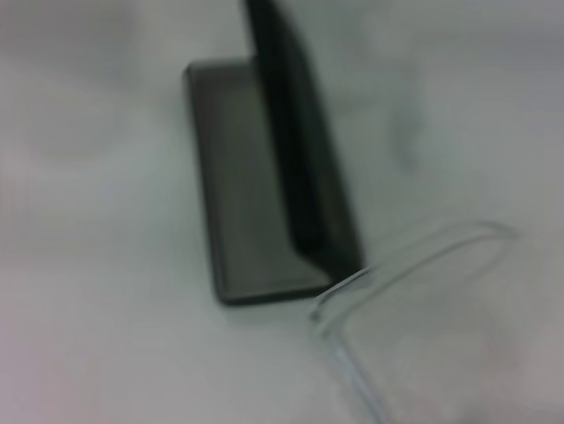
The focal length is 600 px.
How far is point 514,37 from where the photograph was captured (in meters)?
0.439

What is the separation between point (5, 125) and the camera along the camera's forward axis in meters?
0.383

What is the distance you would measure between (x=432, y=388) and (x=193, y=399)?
12.7cm

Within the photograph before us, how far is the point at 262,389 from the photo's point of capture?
1.037 ft

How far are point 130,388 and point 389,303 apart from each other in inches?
5.78

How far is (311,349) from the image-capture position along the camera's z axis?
327mm

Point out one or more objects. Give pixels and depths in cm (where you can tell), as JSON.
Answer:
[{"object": "glasses", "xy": [410, 272]}, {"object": "case", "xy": [236, 183], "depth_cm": 36.4}]

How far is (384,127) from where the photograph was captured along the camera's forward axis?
1.285ft

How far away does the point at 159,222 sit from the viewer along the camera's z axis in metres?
0.357

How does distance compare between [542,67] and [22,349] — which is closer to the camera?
[22,349]

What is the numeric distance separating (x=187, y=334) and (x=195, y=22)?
0.225 metres

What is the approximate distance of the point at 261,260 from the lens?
1.127 ft

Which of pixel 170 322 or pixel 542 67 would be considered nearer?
pixel 170 322

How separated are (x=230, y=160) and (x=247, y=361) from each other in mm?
122

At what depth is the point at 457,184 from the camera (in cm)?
37.7

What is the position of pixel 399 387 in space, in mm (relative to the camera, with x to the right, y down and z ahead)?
(62, 94, 318)

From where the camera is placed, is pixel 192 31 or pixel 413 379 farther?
pixel 192 31

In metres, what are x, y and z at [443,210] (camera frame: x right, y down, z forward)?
(0.100, -0.001, 0.368)
